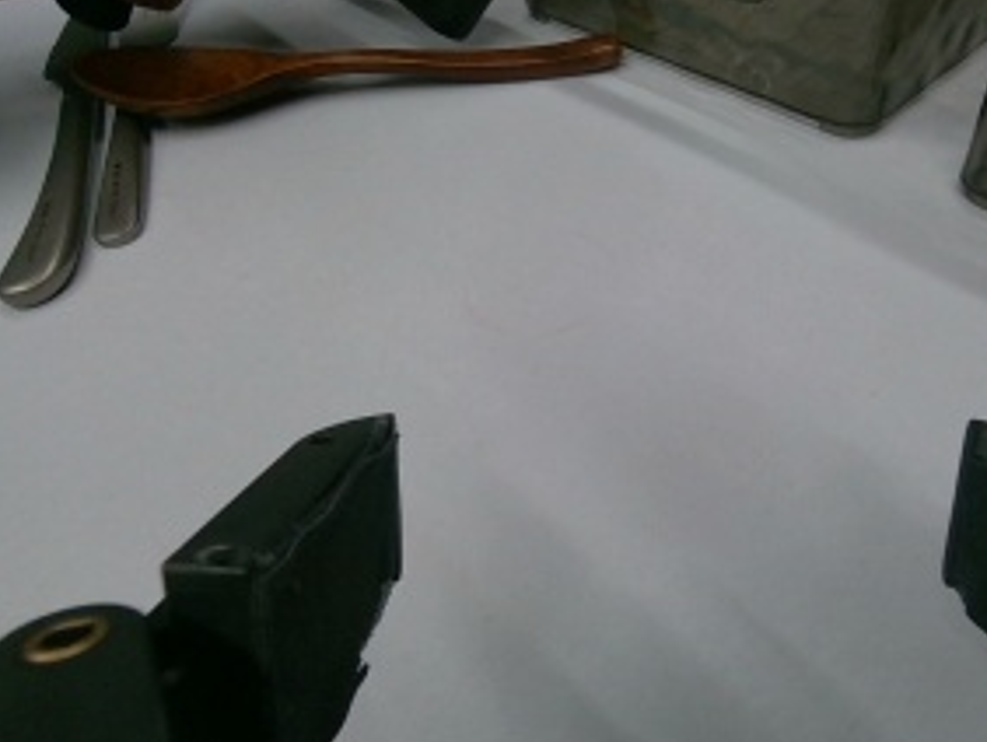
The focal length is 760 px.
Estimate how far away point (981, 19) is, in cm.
23.2
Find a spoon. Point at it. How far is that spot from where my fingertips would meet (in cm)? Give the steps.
Where the fingertips would meet: pixel (657, 446), depth: about 11.2 cm
Spoon: pixel (323, 64), depth: about 25.5 cm
Forward = object depth - fingertip depth = 25.5 - 11.2 = 14.3 cm
Right of the fingertips: about -10.1 cm
Down from the fingertips: about -12.0 cm
Straight-line distance = sqrt(forward^2 + right^2 + down^2) = sqrt(14.3^2 + (-10.1)^2 + (-12.0)^2) = 21.2 cm
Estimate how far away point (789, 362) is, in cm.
16.6
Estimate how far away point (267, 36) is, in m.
0.30
